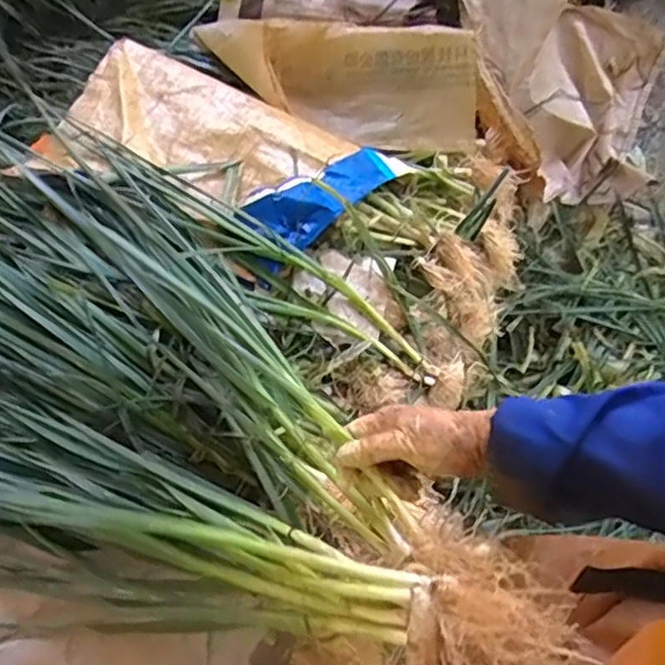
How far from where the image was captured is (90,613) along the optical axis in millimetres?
657

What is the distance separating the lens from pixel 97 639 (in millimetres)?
674

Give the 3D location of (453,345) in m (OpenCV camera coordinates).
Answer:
(0.166, 0.018, 0.879)

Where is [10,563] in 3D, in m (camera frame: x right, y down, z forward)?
(-0.349, 0.250, 0.696)

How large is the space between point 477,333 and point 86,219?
545 millimetres

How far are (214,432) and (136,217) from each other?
292 millimetres

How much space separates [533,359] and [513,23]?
631 millimetres

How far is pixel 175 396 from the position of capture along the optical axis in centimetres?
72.0

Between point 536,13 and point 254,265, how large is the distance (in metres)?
0.778

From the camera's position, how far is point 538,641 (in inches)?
16.37

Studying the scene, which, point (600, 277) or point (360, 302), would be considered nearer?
point (360, 302)

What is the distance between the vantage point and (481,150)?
3.459ft

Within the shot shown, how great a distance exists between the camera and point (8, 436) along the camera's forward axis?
2.460 ft

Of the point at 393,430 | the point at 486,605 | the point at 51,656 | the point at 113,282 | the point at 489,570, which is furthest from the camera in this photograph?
the point at 113,282

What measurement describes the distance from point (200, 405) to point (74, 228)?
30.3 cm

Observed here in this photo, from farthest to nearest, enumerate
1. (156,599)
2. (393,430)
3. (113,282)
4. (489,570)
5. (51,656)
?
(113,282) > (51,656) > (156,599) > (393,430) > (489,570)

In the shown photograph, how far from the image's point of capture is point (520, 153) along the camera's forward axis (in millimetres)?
1096

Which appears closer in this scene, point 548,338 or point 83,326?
point 83,326

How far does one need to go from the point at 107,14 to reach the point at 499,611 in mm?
1421

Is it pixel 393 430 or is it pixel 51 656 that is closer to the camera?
pixel 393 430

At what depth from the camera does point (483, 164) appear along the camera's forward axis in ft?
3.402

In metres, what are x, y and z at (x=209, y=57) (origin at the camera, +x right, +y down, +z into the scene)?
(-0.214, -0.479, 1.115)

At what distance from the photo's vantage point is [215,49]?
109.7 centimetres
